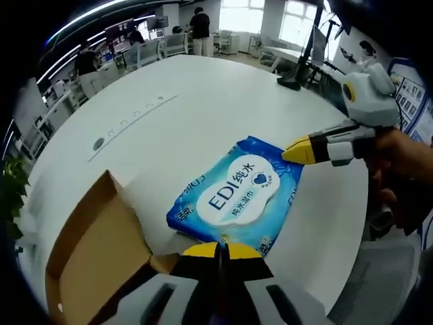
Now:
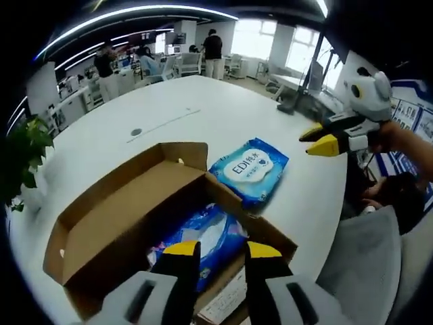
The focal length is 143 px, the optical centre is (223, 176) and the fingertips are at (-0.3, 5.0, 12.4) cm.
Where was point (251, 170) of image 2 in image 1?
[241, 199]
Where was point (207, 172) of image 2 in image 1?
[151, 256]
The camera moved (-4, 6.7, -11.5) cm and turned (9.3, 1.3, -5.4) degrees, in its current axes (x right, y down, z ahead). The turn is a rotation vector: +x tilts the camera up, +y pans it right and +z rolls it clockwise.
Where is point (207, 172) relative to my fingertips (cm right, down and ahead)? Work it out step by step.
In image 1: (151, 256)
Lens distortion: too large to triangulate
Estimated depth ~ 18.9 cm
Right of the camera = (x - centre x) * depth / focal length = (207 - 223) * 18.9 / 143 = -2.1 cm
Down from the camera = (y - centre y) * depth / focal length = (172 - 176) * 18.9 / 143 = -0.5 cm
From the fingertips = (right, down, depth) - fingertips = (-2.1, -0.5, 18.9) - (-0.3, 5.0, 12.4) = (-1.8, -5.5, 6.5) cm
Is that point where the fingertips would close? no
